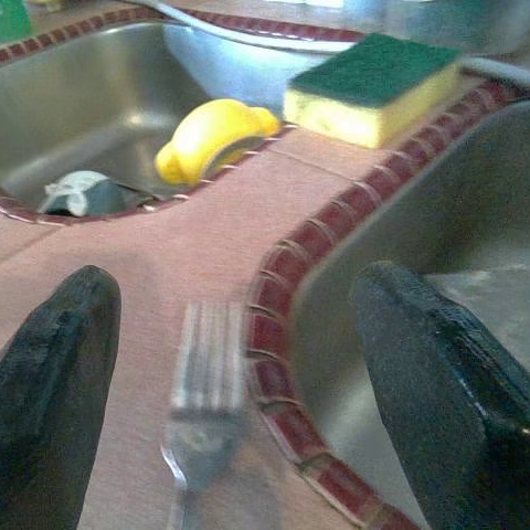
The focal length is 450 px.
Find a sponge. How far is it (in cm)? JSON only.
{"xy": [373, 85], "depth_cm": 24.8}
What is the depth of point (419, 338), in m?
0.075
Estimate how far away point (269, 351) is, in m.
0.158
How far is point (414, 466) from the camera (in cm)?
7.8
